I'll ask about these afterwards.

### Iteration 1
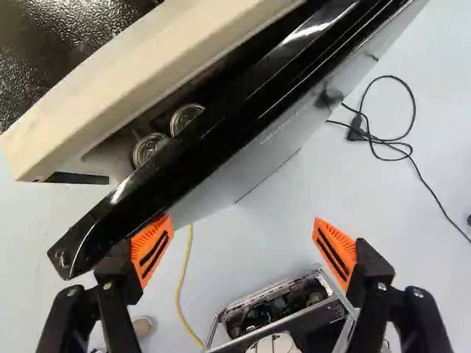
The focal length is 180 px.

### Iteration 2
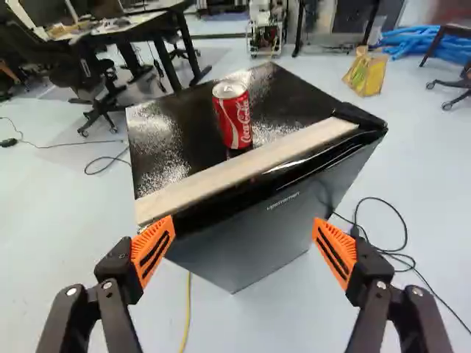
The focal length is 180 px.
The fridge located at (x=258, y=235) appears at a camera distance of 16.2 in.
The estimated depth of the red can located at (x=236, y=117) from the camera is 11.2 in.
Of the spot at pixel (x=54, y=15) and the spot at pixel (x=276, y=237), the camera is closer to the spot at pixel (x=276, y=237).
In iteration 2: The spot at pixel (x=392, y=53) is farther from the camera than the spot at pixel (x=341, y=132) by 76.6 in.
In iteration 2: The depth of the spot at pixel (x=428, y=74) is 76.0 in.
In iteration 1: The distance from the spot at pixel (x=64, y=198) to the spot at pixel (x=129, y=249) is 52.3 in.
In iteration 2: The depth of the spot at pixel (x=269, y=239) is 18.7 in.
